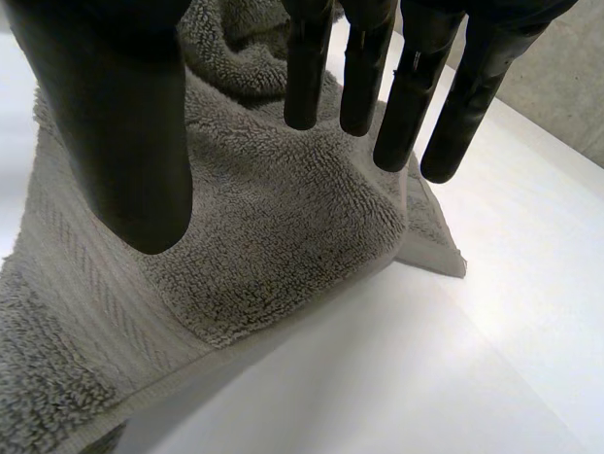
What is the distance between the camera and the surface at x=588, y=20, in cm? 58.6 cm
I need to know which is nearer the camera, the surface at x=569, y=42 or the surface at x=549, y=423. the surface at x=549, y=423
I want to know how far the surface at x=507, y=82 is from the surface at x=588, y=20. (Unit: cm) 13.8 cm
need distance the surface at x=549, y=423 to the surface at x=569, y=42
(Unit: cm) 62.7 cm
